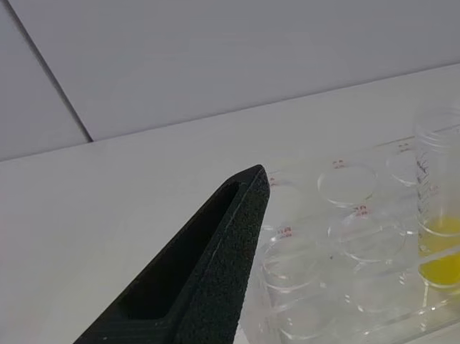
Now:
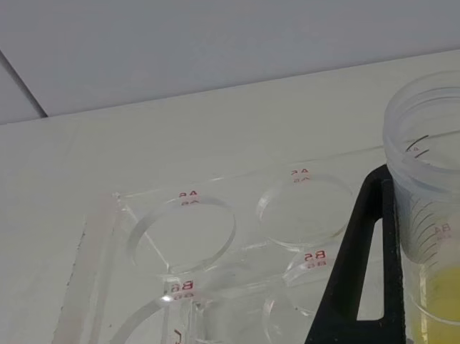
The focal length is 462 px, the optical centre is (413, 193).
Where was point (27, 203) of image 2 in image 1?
[98, 206]
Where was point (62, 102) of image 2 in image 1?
[106, 127]
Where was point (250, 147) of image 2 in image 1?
[266, 153]
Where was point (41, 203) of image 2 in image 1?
[109, 205]
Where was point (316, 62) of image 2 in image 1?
[306, 85]
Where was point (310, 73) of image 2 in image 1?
[302, 94]
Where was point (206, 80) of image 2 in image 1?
[220, 104]
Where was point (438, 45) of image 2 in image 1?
[400, 67]
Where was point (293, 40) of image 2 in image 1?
[289, 69]
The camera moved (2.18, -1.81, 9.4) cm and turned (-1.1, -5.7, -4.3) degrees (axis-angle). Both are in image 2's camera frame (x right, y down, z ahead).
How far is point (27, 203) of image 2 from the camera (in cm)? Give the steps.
Same point in image 1: (98, 206)
Lens distortion: too large to triangulate
Estimated depth: about 24.9 cm
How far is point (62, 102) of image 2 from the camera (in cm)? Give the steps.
Same point in image 1: (106, 127)
Lens distortion: too large to triangulate
Estimated depth: about 29.6 cm
